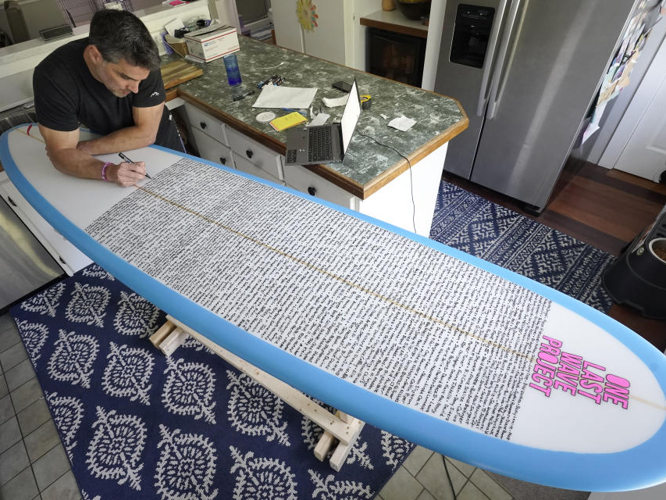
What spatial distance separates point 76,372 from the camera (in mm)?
1980

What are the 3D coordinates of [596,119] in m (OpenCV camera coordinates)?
(1.72, -0.85, 2.35)

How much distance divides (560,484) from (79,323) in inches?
95.2

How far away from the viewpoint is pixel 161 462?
5.42 ft

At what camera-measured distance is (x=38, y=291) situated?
237 cm

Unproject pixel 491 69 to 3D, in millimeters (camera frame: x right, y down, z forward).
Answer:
(1021, -1161, 2334)

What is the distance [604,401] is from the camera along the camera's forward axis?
2.64 feet

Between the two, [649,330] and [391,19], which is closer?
[649,330]

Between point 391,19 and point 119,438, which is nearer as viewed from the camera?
point 119,438

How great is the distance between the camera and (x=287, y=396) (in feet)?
5.27

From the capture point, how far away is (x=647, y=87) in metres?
2.61

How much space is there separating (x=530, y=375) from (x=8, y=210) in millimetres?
2565

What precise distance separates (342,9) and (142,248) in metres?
2.96

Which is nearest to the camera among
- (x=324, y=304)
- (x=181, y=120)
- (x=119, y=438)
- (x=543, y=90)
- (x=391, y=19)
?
(x=324, y=304)

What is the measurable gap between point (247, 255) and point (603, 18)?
2.19 m

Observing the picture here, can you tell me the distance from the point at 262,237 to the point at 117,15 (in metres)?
0.99

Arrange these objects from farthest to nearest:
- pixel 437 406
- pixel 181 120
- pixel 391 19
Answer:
pixel 391 19 → pixel 181 120 → pixel 437 406

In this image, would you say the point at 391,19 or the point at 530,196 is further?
the point at 391,19

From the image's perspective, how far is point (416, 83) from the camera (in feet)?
10.9

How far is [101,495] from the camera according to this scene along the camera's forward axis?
5.19 ft

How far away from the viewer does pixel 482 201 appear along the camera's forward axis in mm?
2833

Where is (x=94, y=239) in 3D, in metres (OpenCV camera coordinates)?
(-0.83, -0.04, 1.31)

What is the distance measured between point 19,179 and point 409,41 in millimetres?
2874
